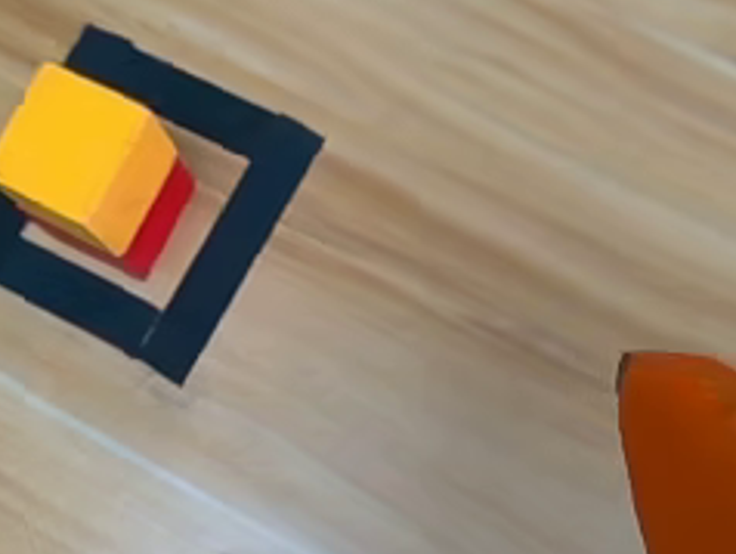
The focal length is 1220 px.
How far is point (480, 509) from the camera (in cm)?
40.1
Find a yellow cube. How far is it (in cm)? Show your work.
Position in the image: (81, 156)
Opposite edges: (14, 118), (153, 198)
Size in pixels = sqrt((153 - 14)**2 + (198 - 118)**2) = 160 px
Real size ~ 5.0 cm
Depth = focal length * real size / size in pixels = 1220 * 5.0 / 160 = 38.1 cm
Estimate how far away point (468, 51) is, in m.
0.431
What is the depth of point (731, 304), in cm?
40.0
